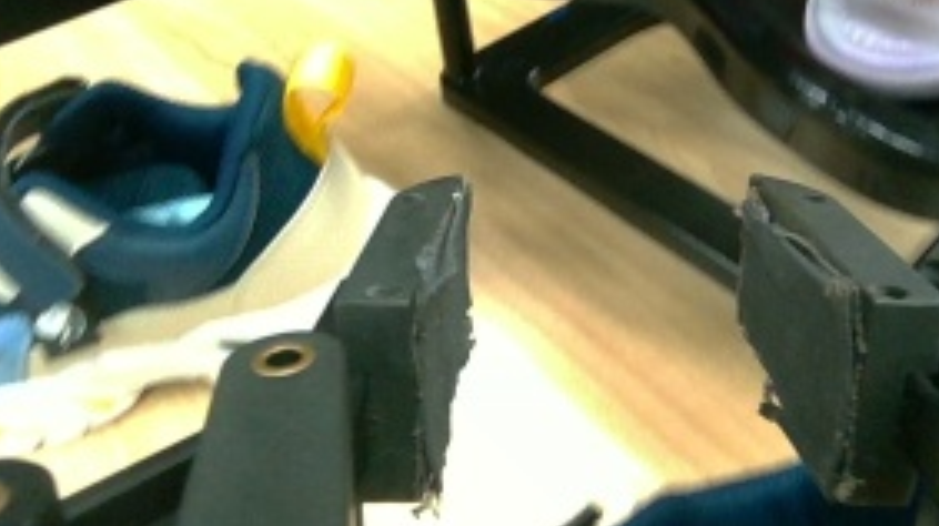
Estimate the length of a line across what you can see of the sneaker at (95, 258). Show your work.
Actual size ≈ 10.0 cm
Edges: (27, 98), (149, 383)
Apparent size = √((149 − 27)² + (383 − 98)²) = 310 px
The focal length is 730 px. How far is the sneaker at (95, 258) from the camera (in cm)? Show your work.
Distance from the camera = focal length × actual size / apparent size = 730 × 10.0 / 310 = 23.5 cm
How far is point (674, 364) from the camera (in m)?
0.250
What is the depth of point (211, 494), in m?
0.054
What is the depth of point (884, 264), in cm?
7.9
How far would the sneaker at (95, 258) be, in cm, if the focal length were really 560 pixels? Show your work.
Distance from the camera = focal length × actual size / apparent size = 560 × 10.0 / 310 = 18.1 cm
